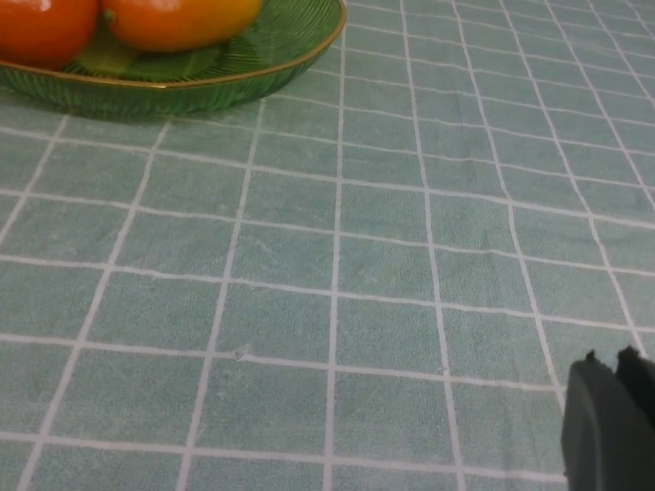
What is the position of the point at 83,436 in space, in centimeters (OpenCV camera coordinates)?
(-8.2, 6.4, 21.5)

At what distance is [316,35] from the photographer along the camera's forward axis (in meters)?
0.39

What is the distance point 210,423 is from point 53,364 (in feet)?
0.20

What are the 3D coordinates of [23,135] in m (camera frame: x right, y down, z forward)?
(-0.151, -0.055, 0.323)

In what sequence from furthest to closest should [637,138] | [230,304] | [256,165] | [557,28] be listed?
[557,28]
[637,138]
[256,165]
[230,304]

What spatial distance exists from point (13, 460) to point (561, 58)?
0.46m

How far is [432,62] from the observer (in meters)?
0.45

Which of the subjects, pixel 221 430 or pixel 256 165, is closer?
pixel 221 430

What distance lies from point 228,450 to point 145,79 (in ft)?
0.80

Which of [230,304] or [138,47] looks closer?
[230,304]

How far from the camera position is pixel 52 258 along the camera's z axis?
10.58 inches

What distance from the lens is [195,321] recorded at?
0.26 m

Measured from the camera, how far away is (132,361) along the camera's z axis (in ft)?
0.78

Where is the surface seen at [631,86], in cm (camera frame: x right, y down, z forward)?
(23.5, -12.3, 46.8)

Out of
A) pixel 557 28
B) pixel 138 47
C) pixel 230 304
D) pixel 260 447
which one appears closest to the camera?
pixel 260 447

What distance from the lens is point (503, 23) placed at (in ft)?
1.69

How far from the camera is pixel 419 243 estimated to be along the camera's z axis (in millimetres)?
307

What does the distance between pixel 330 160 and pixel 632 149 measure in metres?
0.21

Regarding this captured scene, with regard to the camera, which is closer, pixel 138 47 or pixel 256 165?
pixel 256 165

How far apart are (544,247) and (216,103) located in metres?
0.19

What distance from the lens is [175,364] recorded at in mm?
239

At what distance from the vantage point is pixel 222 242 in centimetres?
28.8

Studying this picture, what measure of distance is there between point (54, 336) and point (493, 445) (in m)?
0.17
